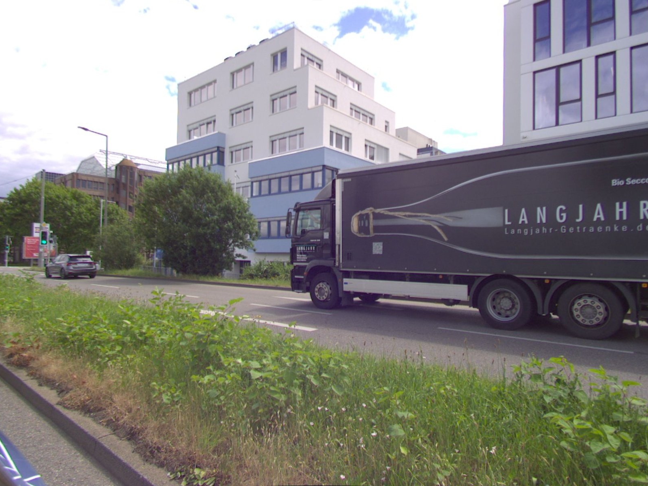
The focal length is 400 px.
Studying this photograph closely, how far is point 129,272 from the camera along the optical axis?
83.3ft

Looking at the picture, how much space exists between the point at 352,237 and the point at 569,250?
178 inches

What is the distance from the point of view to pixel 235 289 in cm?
1644

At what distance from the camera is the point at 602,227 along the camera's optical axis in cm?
661

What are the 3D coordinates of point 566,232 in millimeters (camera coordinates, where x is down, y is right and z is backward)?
(-175, 4148, -6973)

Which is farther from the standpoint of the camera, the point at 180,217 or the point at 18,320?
the point at 180,217

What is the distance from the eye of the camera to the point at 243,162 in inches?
1536

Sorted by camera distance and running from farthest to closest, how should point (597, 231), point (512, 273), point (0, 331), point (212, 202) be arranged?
point (212, 202), point (512, 273), point (597, 231), point (0, 331)

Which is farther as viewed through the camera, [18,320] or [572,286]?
[572,286]

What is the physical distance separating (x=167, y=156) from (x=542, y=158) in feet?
149

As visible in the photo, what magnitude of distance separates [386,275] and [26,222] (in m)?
75.2

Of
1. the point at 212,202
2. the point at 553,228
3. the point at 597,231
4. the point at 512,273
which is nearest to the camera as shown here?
the point at 597,231

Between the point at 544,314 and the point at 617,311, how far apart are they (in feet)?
9.06

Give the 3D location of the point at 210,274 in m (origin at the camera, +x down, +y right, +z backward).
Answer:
(1.65, -6.11, -21.65)

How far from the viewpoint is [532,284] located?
8.01m

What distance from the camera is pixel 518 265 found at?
7356mm

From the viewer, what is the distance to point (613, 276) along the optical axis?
6.51 metres

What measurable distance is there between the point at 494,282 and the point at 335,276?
13.1 ft

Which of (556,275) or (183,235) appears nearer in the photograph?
(556,275)

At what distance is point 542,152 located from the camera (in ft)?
23.5

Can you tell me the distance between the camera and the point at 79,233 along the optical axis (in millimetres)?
63369

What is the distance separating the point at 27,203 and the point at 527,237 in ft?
268

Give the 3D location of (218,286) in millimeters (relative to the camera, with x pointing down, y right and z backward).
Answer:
(1885, -4738, -18149)
